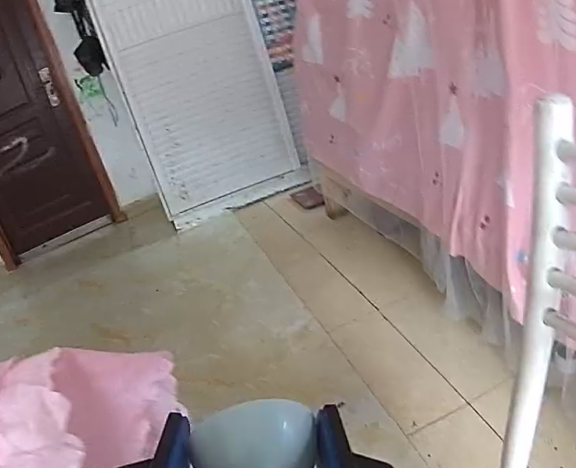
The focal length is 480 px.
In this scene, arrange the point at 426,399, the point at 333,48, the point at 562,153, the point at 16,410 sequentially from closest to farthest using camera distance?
the point at 16,410, the point at 562,153, the point at 426,399, the point at 333,48

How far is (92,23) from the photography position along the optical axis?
215.5 centimetres

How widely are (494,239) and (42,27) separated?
2734 millimetres

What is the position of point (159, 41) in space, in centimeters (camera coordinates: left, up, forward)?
(62.5, 99.4, 224.6)

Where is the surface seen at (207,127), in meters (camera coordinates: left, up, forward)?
(0.415, 0.574, 2.490)

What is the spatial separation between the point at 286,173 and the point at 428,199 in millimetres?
1410

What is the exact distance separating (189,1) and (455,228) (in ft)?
5.874

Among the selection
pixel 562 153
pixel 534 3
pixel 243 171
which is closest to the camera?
pixel 562 153

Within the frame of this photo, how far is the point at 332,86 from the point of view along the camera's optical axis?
176.8cm

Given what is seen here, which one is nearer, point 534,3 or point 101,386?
point 101,386

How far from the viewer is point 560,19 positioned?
83.4cm

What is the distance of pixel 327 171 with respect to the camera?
2078mm

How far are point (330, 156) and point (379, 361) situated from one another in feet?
3.010

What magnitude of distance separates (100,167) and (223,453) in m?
3.061

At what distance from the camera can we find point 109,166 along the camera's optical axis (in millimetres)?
2938

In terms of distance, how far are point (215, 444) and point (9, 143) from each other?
125.11 inches

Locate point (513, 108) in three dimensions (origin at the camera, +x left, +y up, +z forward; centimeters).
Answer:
(-49.9, 29.2, 96.1)

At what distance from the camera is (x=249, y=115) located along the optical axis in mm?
2545

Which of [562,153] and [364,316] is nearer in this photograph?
[562,153]

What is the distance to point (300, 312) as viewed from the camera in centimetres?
164.9

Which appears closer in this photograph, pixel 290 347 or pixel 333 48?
pixel 290 347

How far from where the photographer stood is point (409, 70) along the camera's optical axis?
4.403 feet

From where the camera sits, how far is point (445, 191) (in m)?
1.293
